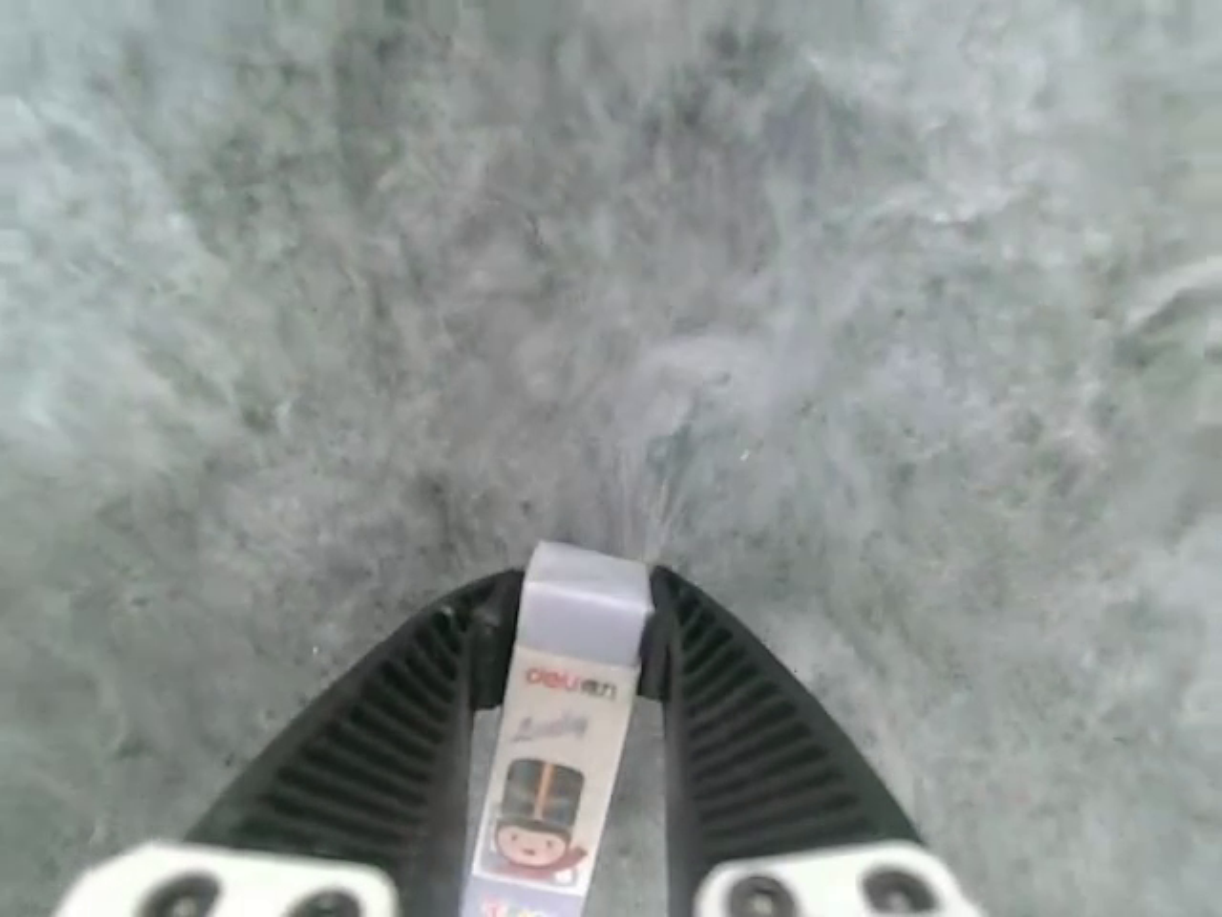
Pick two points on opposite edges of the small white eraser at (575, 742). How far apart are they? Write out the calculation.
Real span ≈ 1.7 cm
Endpoints: (500, 728), (620, 751)
Span in the image = √((620 − 500)² + (751 − 728)²) = 122 px
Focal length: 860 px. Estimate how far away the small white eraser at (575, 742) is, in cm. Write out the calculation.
Distance from the camera = focal length × real span ÷ span in the image = 860 × 1.7 ÷ 122 = 12.0 cm
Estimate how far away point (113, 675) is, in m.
0.156
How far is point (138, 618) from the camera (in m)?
0.154
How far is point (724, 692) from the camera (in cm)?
10.7
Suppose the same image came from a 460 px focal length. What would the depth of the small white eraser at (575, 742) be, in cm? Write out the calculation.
Distance from the camera = focal length × real span ÷ span in the image = 460 × 1.7 ÷ 122 = 6.4 cm
